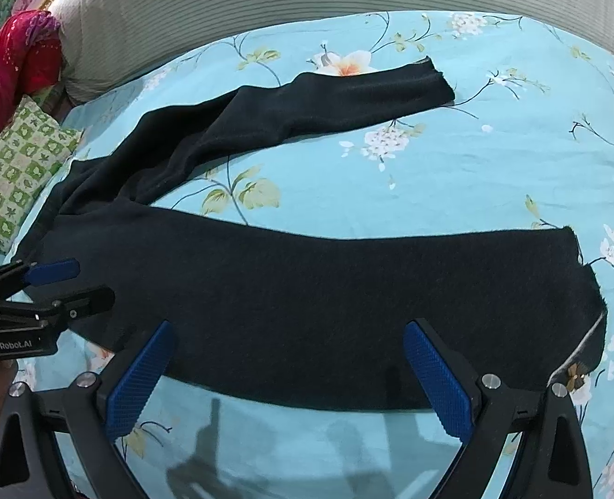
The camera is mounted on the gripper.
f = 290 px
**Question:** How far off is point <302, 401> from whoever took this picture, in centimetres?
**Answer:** Measured from the camera, point <302, 401> is 15.1 centimetres away.

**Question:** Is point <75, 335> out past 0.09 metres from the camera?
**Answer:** Yep

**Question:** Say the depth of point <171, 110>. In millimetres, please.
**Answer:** Point <171, 110> sits 288 millimetres from the camera.

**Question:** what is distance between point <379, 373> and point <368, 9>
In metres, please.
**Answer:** A string stretched from point <379, 373> to point <368, 9> would measure 0.521 metres.

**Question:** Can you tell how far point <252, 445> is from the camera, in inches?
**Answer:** The camera sees point <252, 445> at a depth of 5.6 inches.

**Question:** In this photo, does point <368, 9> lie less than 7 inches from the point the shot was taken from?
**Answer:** Nope

